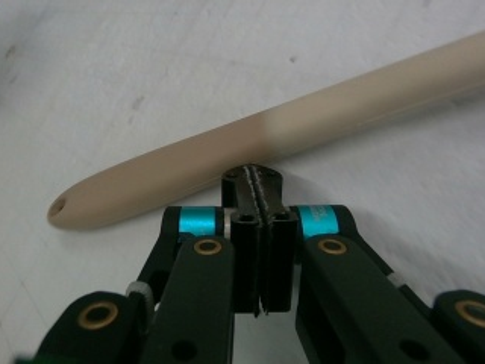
line length the slotted spoon at (x=288, y=143) to point (x=287, y=31) = 2.5 inches
sensor-to-slotted spoon at (x=288, y=143) distance = 3.7 inches
point (x=294, y=243) depth from viewpoint = 2.9 inches
